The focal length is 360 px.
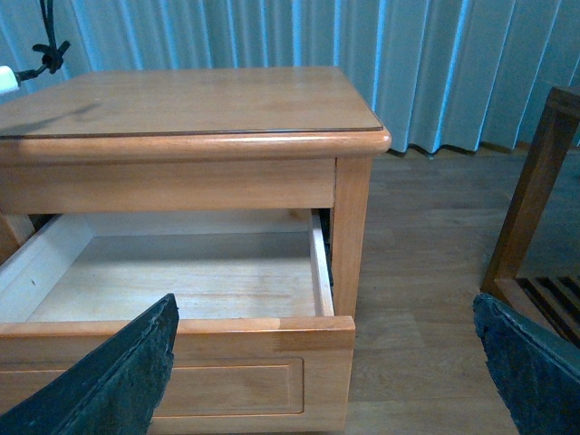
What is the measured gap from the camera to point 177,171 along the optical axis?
0.379m

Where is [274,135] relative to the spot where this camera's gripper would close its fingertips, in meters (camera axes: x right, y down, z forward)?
(-0.024, -0.108, 0.258)

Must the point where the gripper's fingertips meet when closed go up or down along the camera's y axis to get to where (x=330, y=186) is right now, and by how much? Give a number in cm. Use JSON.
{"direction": "up", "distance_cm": 6.1}

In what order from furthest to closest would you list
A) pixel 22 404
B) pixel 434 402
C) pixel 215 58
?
1. pixel 215 58
2. pixel 434 402
3. pixel 22 404

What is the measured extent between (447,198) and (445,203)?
1.78 inches

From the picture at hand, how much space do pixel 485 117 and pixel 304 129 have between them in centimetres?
160.4

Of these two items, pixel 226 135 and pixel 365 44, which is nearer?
pixel 226 135

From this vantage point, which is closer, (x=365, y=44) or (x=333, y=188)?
(x=333, y=188)

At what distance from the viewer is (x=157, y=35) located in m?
1.291

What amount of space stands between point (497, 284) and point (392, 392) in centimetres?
39.6

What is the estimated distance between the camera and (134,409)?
0.079 meters

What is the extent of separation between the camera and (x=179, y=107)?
45.4cm

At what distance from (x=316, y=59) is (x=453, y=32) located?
54.6cm

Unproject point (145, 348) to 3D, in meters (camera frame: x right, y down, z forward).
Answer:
(-0.033, 0.029, 0.082)

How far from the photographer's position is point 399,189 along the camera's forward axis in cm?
139.2

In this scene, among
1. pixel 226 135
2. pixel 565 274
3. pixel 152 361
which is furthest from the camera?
pixel 565 274

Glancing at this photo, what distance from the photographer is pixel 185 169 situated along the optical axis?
37.8 cm

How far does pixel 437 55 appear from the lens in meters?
1.474

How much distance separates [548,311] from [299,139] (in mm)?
756

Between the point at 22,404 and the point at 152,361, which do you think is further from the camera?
the point at 152,361

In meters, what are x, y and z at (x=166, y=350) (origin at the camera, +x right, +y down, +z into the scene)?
(-0.032, 0.033, 0.093)

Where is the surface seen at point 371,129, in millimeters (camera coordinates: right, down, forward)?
(81, -94, 364)

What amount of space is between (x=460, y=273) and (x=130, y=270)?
0.818 m

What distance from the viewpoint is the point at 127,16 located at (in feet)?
4.115

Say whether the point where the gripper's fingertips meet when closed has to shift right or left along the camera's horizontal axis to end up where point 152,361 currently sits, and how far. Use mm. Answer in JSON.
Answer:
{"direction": "left", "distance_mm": 41}

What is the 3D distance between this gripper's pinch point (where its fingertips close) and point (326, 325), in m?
0.181

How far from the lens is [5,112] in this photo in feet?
1.449
